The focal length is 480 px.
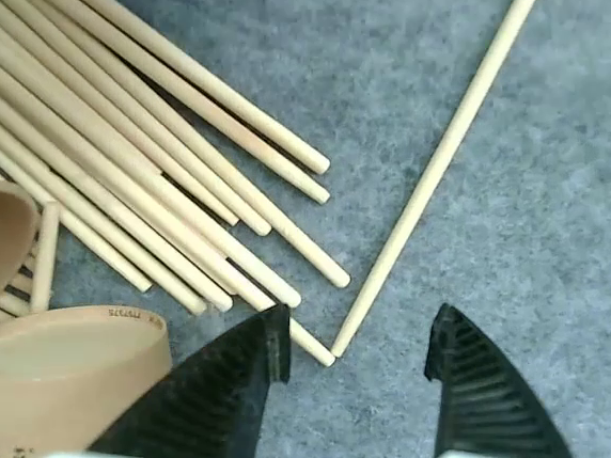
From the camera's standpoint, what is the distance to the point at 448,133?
150mm

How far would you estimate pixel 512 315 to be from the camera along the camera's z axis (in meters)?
0.17

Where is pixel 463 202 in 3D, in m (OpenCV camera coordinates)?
(0.053, -0.009, 0.160)

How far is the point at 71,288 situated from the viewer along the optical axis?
0.17 metres

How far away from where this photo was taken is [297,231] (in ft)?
0.52

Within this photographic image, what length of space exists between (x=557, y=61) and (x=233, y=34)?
0.10m

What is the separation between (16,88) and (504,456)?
15.9cm

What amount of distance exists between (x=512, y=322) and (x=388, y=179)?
6.9cm

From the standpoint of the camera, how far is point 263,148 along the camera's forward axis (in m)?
0.15

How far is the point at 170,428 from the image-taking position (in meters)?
0.09

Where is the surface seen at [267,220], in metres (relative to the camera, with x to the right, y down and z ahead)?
(-0.012, -0.003, 0.159)

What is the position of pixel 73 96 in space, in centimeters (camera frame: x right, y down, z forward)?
(-7.1, -4.0, 14.9)

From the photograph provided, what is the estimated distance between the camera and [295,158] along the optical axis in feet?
0.52

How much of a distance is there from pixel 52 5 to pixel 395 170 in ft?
0.38

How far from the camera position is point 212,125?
0.16 m

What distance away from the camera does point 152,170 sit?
0.504 ft

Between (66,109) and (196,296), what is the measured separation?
2.81 inches

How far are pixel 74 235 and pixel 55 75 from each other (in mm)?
52

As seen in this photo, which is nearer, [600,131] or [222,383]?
[222,383]

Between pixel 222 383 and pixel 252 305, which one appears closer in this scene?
pixel 222 383

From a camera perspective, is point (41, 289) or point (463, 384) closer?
point (463, 384)
